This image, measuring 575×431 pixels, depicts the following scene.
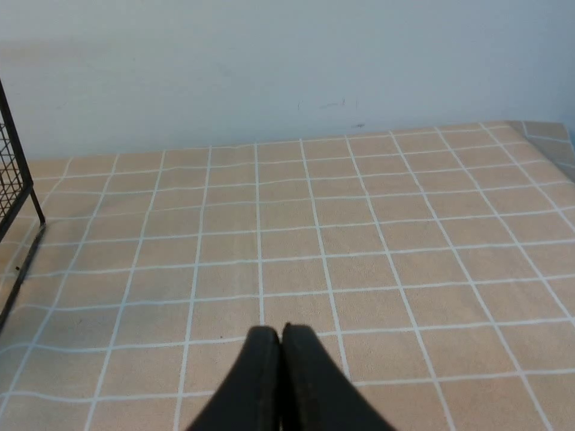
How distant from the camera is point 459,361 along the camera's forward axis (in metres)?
0.33

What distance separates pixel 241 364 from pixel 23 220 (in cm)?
45.4

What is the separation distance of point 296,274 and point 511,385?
15.9 centimetres

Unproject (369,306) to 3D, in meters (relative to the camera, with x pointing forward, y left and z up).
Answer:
(0.369, -0.055, -0.062)

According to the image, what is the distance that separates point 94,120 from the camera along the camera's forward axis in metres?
0.59

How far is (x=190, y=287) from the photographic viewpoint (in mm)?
397

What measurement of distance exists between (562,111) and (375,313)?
0.42 meters

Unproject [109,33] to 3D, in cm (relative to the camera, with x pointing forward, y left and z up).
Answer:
(54.3, 17.8, 18.3)

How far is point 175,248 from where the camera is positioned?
439mm

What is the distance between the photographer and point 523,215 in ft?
1.49

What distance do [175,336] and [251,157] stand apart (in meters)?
0.26

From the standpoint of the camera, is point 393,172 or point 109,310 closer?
point 109,310

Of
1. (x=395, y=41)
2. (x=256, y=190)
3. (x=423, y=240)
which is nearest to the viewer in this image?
(x=423, y=240)

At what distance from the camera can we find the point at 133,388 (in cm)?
31.8

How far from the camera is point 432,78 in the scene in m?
0.60

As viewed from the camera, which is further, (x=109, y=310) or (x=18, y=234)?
(x=18, y=234)

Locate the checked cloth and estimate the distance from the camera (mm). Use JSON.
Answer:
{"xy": [286, 239], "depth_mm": 441}

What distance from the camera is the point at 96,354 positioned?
1.127ft
